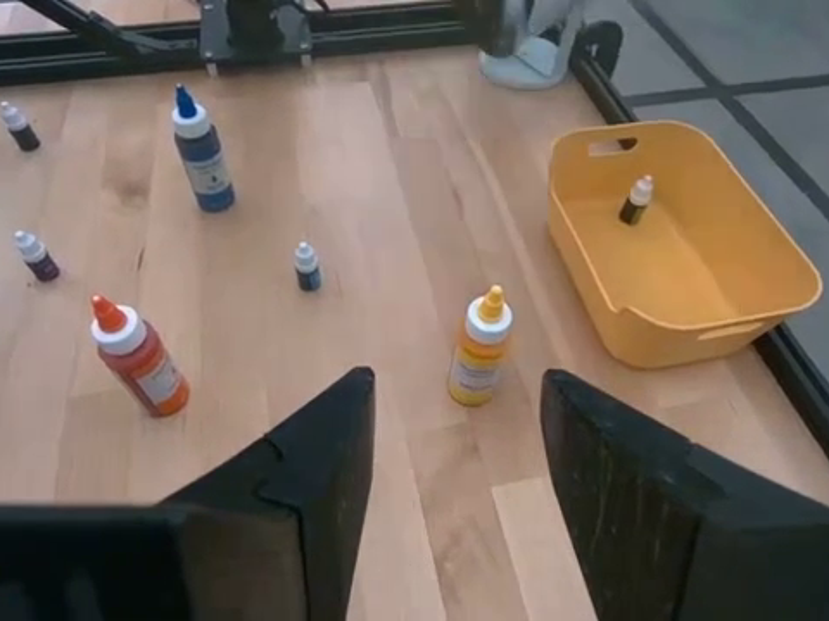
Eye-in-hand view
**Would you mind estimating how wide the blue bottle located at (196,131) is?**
34 mm

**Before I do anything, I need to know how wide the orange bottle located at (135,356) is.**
34 mm

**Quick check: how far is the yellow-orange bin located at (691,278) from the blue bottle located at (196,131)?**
429 mm

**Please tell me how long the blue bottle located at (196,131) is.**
113 mm

